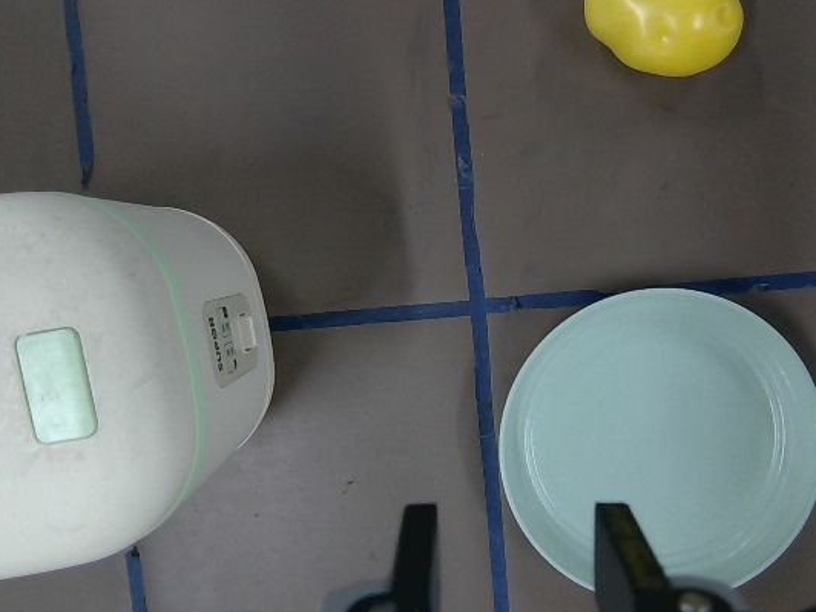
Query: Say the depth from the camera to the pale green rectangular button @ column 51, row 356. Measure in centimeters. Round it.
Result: around 28 cm
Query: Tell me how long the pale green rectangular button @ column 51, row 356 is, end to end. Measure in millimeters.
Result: around 44 mm
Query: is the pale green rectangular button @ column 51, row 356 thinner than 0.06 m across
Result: yes
